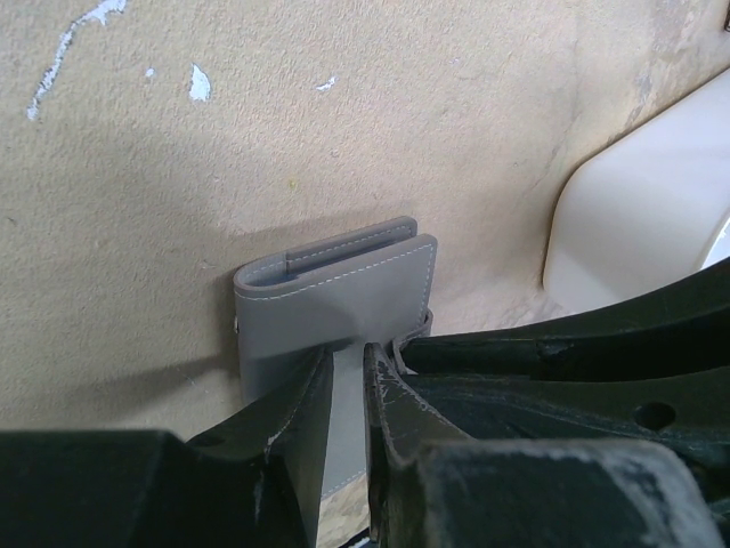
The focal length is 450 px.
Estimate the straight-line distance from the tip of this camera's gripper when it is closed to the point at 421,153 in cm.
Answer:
7.7

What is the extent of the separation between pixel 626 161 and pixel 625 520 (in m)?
0.260

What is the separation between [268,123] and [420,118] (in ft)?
0.196

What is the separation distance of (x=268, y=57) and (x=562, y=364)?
127 millimetres

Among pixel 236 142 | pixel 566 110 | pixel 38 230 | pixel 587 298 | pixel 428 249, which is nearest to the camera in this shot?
pixel 38 230

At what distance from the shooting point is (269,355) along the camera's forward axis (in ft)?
0.437

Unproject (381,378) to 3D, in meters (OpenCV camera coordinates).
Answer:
(0.003, 0.024, 0.108)

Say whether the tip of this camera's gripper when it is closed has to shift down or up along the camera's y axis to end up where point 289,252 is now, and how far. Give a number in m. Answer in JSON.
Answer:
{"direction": "up", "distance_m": 0.033}

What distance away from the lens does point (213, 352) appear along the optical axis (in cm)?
13.7

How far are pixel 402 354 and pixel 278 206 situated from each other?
74 mm

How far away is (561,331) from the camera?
5.69 inches

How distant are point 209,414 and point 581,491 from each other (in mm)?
137

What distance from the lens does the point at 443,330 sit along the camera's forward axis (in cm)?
23.0

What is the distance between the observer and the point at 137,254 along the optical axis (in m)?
0.109

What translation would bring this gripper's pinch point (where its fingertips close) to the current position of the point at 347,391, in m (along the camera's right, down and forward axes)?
(-0.001, 0.017, 0.017)

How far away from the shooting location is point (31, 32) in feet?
0.263

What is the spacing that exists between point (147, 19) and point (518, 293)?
0.237 metres

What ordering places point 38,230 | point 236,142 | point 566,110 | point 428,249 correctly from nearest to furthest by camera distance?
point 38,230 → point 236,142 → point 428,249 → point 566,110

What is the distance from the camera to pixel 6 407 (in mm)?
103

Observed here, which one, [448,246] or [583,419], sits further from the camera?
[448,246]

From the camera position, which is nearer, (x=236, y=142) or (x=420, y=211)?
(x=236, y=142)

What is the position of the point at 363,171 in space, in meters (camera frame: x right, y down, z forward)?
(-0.002, -0.035, 0.148)

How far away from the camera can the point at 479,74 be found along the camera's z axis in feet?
0.545

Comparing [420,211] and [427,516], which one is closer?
[427,516]

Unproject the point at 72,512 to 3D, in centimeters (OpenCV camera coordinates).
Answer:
(-2.0, 1.6, 2.9)

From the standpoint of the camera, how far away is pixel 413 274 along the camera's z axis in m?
0.158

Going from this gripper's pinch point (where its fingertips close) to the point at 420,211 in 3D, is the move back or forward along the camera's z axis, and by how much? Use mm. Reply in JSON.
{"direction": "forward", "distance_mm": 28}
